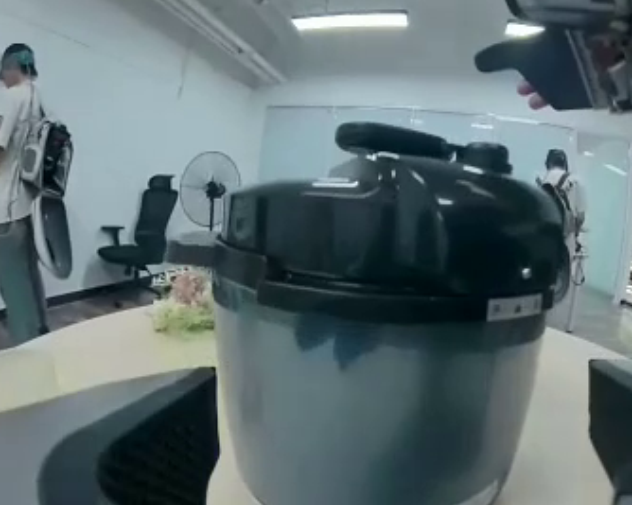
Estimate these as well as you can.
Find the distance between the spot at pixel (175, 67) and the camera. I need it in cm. approx. 300.9 centimeters
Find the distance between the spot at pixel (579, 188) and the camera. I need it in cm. approx. 140.1 centimeters
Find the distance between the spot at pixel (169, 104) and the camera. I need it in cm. approx. 310.7 centimeters
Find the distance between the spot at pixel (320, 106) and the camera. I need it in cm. approx. 404.1 centimeters
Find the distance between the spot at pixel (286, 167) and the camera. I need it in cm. approx. 435.2 centimeters
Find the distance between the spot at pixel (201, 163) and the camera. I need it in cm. approx. 311.6 centimeters
